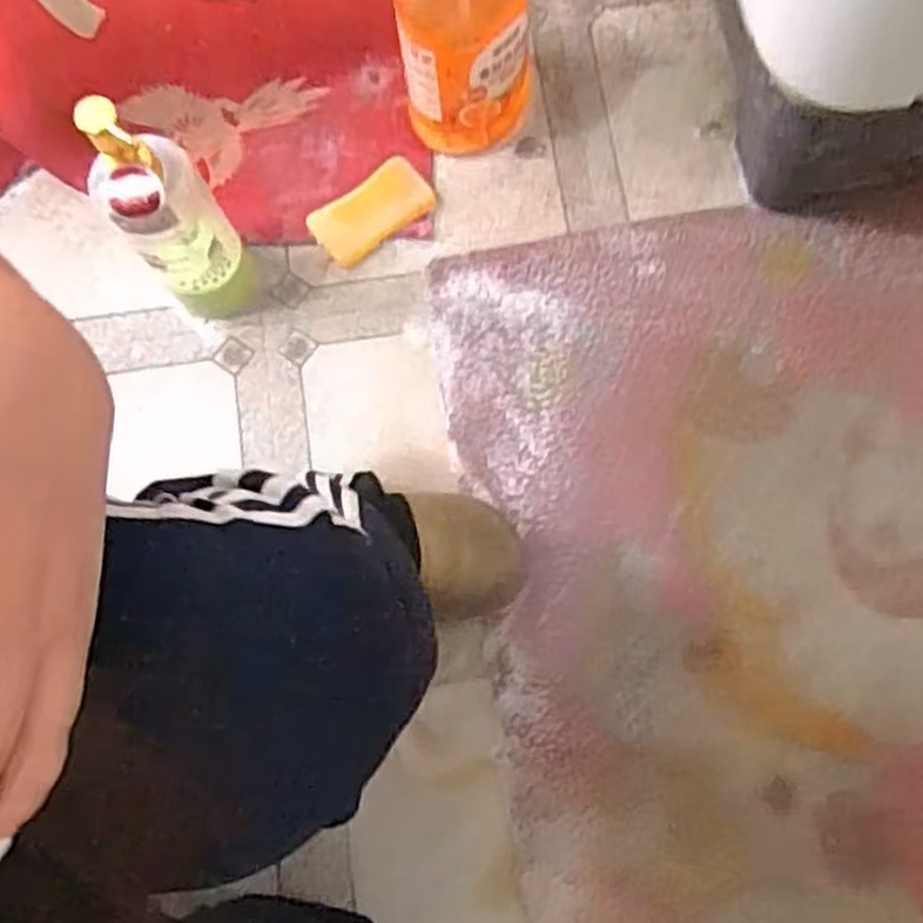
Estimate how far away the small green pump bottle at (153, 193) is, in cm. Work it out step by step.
Endpoints: (76, 103), (246, 305)
Actual size ~ 19.7 cm
Apparent size = sqrt((246 - 76)**2 + (305 - 103)**2) = 264 px
Focal length ~ 860 px
Depth = focal length * actual size / apparent size = 860 * 19.7 / 264 = 64.2 cm
